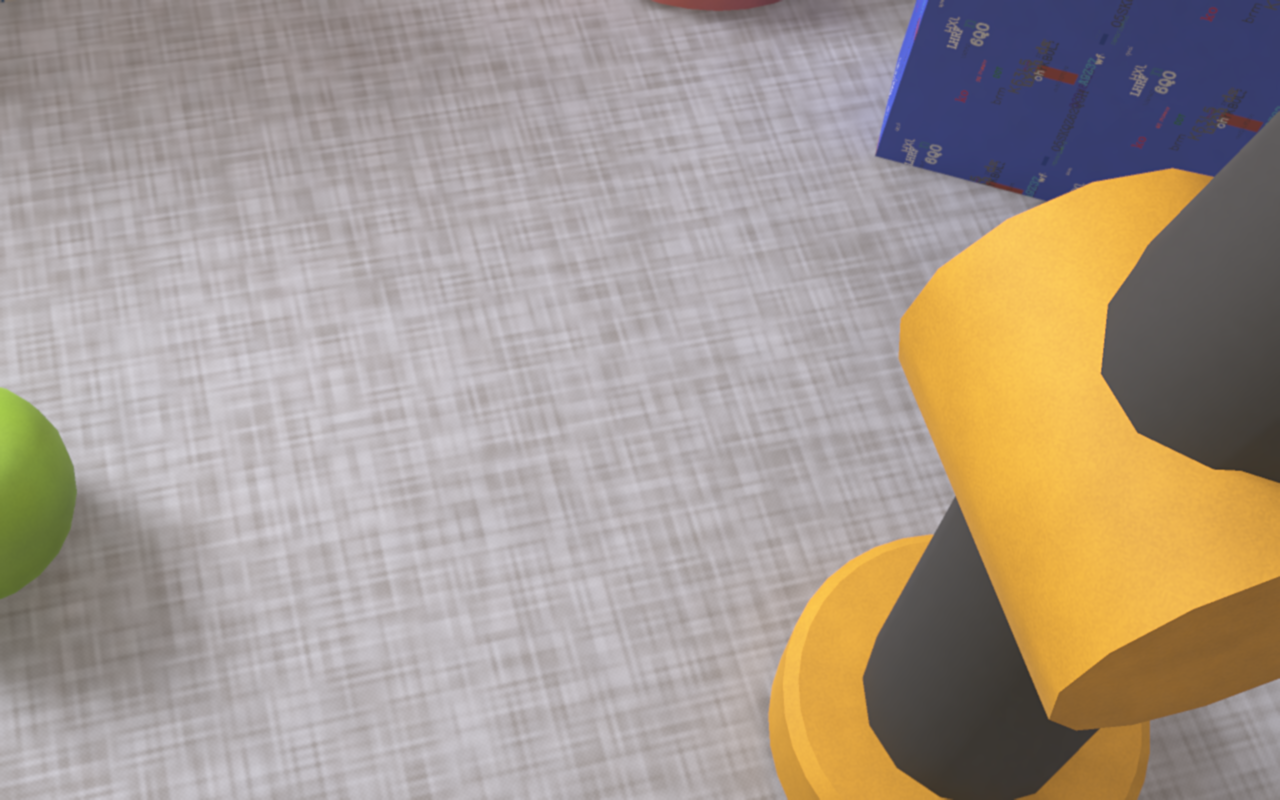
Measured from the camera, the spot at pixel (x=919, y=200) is 63.8 centimeters away.
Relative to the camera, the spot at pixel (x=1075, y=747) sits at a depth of 44.9 centimeters.
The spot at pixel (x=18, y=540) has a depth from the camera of 48.5 centimeters.
